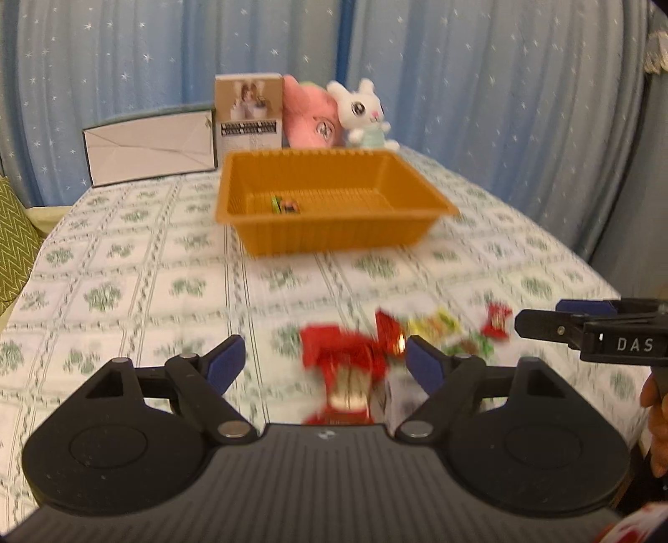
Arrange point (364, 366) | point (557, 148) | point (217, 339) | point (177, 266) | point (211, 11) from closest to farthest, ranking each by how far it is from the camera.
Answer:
point (364, 366) → point (217, 339) → point (177, 266) → point (211, 11) → point (557, 148)

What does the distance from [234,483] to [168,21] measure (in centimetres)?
102.2

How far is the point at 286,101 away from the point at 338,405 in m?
0.577

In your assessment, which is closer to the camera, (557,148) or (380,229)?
(380,229)

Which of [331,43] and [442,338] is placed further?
[331,43]

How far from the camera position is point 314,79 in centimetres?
71.4

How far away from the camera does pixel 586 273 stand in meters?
0.366

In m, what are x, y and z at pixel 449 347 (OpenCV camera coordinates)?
(0.106, 0.071, 0.247)

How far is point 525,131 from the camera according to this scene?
871 millimetres

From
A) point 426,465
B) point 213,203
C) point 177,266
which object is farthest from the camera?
point 213,203

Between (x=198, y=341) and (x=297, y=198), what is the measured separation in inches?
11.35

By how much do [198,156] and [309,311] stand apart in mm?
425

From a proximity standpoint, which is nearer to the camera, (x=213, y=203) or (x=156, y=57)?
(x=213, y=203)

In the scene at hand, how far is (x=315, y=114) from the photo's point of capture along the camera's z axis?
59.9cm

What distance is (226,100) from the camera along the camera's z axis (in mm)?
515

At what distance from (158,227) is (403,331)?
13.28 inches

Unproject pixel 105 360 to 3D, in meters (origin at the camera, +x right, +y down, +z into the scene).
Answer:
(-0.189, 0.083, 0.209)

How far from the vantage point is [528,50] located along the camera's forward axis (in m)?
0.677

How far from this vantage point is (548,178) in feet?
3.183

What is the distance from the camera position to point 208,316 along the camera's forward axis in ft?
0.879

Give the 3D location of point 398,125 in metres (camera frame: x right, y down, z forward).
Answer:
(0.214, -0.413, 0.847)

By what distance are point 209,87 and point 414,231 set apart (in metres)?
0.779

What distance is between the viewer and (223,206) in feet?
1.006
